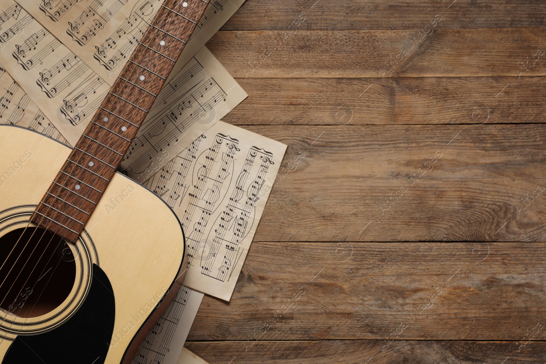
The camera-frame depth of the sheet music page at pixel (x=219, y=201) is 56.6cm.
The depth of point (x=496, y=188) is 57.8cm.
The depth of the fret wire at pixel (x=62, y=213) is 45.2cm.
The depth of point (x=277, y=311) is 56.1cm.
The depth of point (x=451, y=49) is 58.4cm.
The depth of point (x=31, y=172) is 45.7cm.
